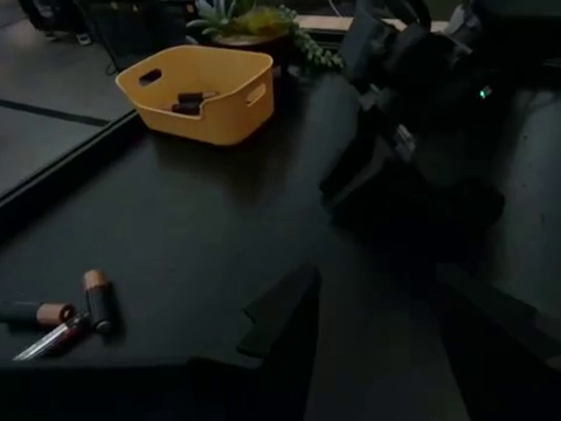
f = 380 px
Query: What distance lies between the dark battery at (x=16, y=313) and the tips of the gripper?
Result: 10.3 in
